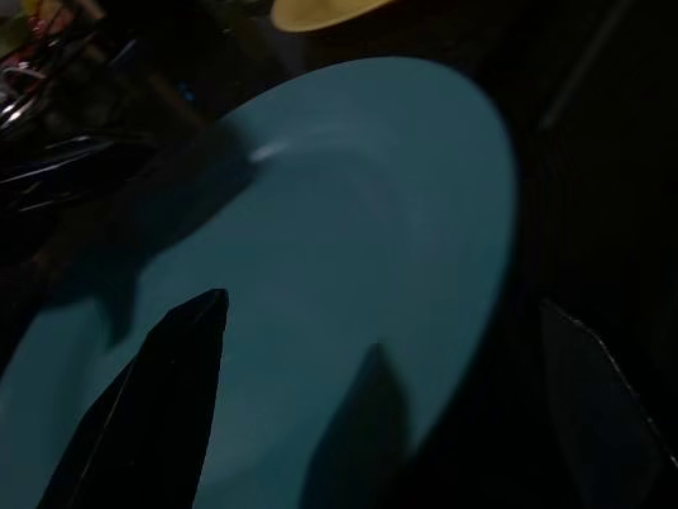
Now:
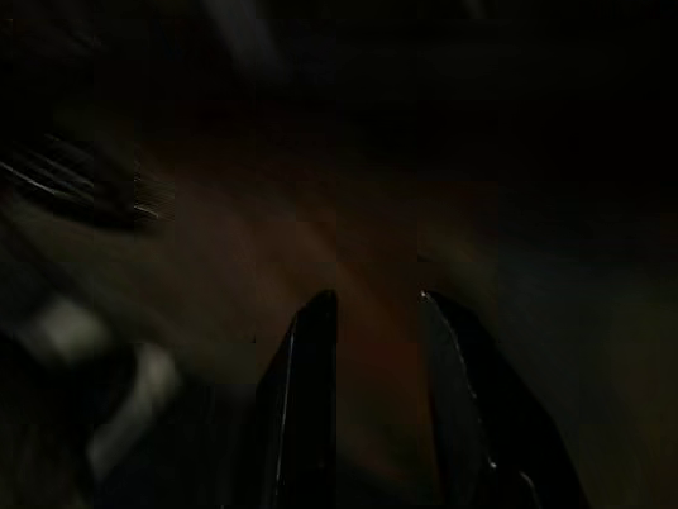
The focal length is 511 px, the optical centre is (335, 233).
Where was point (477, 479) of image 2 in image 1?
on the gripper
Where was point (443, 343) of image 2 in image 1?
on the gripper
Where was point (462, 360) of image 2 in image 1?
on the gripper
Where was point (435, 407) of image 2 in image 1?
on the gripper
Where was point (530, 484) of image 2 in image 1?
on the gripper
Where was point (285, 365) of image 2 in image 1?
on the gripper
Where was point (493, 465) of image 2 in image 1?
on the gripper
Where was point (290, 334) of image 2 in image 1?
on the gripper
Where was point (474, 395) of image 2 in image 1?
on the gripper
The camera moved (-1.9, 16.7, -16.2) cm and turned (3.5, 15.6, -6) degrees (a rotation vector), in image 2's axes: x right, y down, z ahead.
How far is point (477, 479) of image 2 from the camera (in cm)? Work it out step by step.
Same point in image 1: it moves with the camera, so can't triangulate
Depth ~ 7.0 cm
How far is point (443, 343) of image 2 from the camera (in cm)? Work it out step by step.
Same point in image 1: it moves with the camera, so can't triangulate
Depth ~ 9.3 cm
